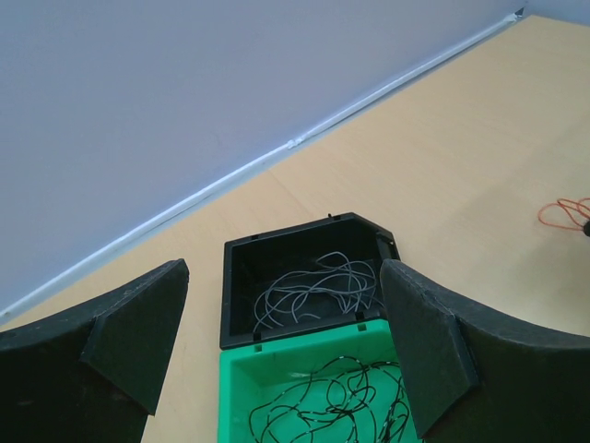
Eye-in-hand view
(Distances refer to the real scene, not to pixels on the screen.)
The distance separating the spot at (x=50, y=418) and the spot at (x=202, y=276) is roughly 40.5 cm.
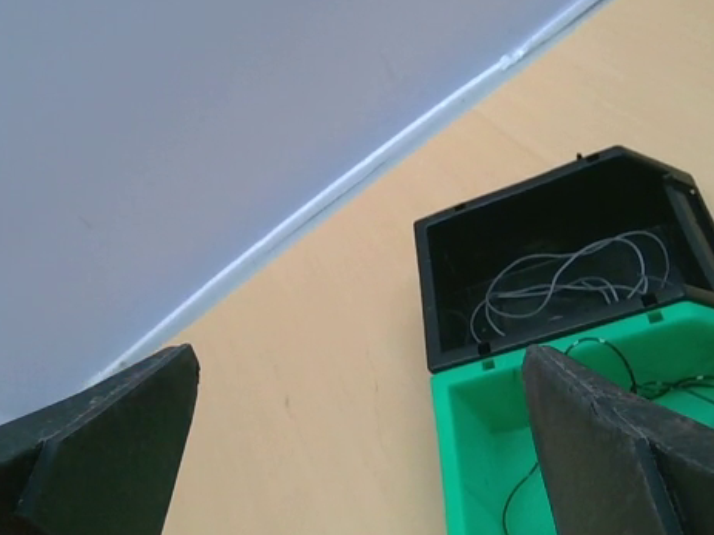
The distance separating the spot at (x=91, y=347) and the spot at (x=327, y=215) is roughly 27.2 cm.
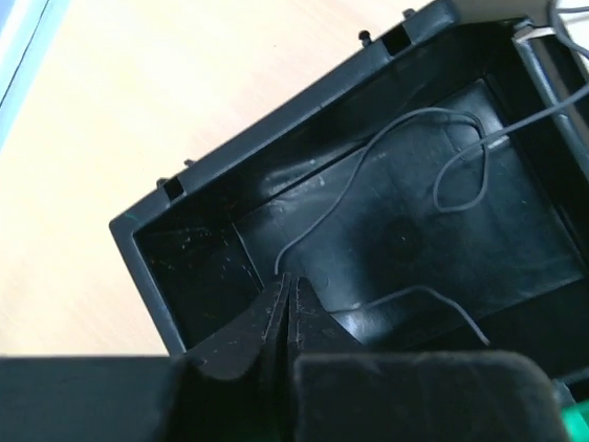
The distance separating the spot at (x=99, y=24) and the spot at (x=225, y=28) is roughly 8.6 cm.
